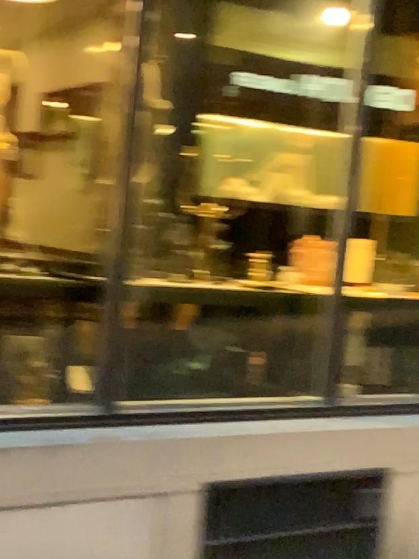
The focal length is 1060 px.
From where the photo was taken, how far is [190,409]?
2795 millimetres

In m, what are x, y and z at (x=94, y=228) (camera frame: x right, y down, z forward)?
(-0.28, -0.12, 2.53)

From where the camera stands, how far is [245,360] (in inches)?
124

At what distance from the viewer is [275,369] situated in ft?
10.5

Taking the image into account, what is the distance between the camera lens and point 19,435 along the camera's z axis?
237 cm

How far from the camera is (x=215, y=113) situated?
10.4ft

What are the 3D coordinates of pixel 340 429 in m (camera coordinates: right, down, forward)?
(0.36, 0.41, 2.92)

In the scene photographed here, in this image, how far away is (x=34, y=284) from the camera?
2565 millimetres

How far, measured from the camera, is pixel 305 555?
289cm

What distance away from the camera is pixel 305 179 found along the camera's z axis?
336cm

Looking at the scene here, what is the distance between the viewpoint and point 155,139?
9.76 ft
